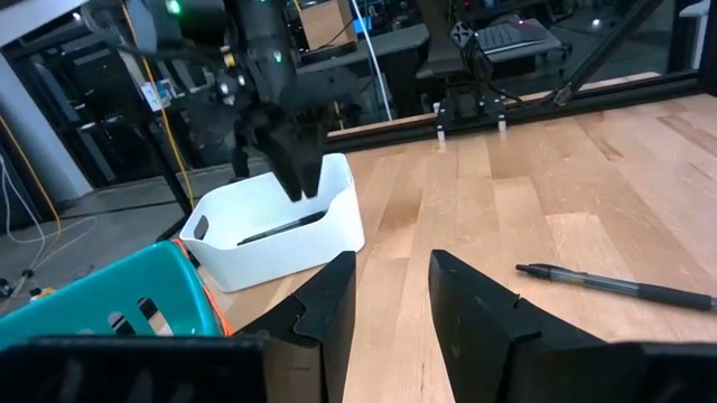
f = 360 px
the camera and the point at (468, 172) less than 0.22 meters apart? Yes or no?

no

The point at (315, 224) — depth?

0.384 meters

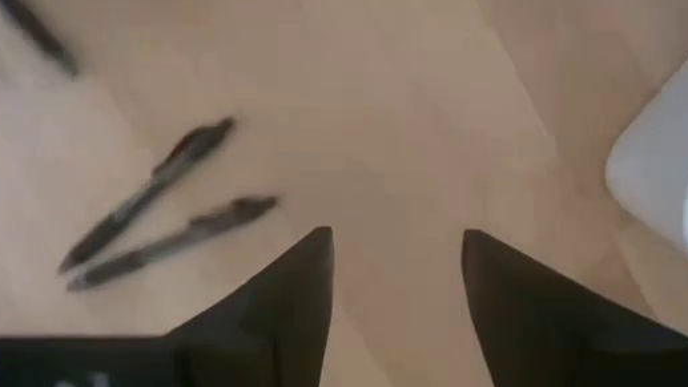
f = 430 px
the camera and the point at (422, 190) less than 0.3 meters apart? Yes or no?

yes

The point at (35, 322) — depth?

0.284 meters

